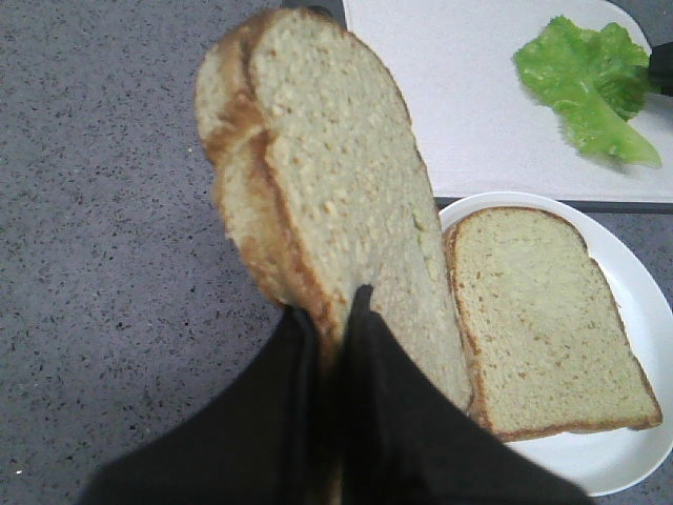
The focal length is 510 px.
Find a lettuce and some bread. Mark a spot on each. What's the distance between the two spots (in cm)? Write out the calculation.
Lettuce: at (587, 74), depth ≈ 43.2 cm
Bread: at (554, 368), depth ≈ 28.9 cm
Offset in the image plane ≈ 22.4 cm
Depth offset = 43.2 − 28.9 = 14.3 cm
Total distance = √(offset in the image plane² + depth offset²) = √(22.4² + 14.3²) = 26.6 cm
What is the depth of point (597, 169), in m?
0.399
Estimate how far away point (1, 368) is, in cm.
25.1
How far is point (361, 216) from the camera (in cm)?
13.2
